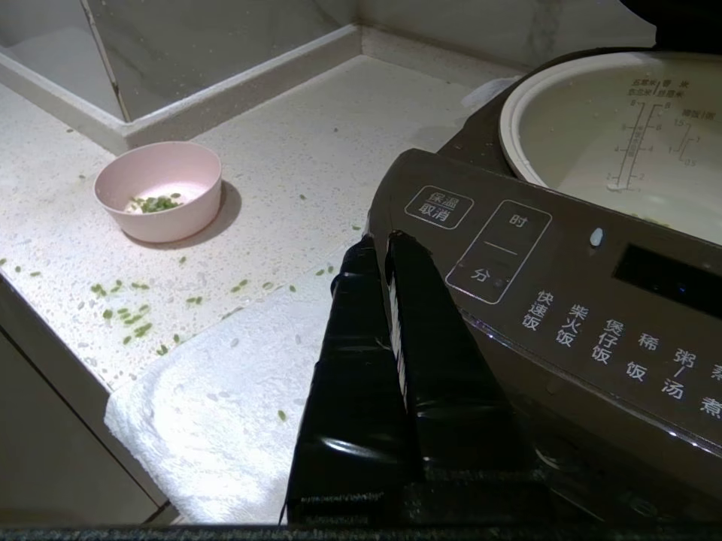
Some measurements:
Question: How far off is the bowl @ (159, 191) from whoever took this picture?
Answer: 19.8 inches

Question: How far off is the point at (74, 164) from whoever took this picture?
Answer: 21.5 inches

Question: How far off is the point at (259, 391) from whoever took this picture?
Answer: 13.3 inches

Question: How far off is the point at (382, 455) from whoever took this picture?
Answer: 2.9 inches

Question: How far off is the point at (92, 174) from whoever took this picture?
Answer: 20.9 inches

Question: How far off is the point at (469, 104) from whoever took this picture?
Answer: 22.1 inches

